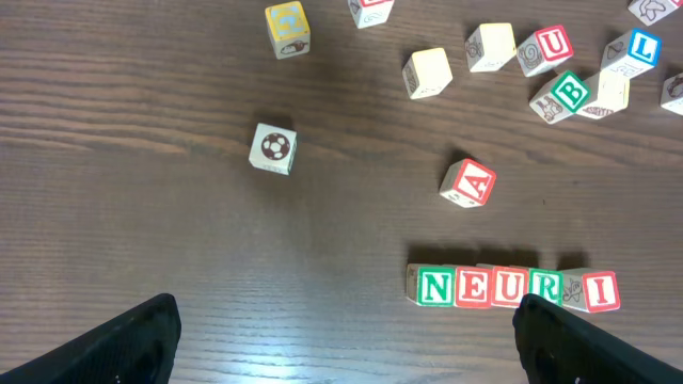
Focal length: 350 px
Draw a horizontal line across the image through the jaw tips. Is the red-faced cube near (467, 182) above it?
yes

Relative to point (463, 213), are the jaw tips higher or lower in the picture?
lower

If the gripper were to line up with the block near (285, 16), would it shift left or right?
left

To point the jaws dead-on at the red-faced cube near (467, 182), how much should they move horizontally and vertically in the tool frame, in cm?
right: 10.0, down: 4.4

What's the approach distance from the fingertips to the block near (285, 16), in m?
0.240

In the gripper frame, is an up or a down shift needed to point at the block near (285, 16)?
up

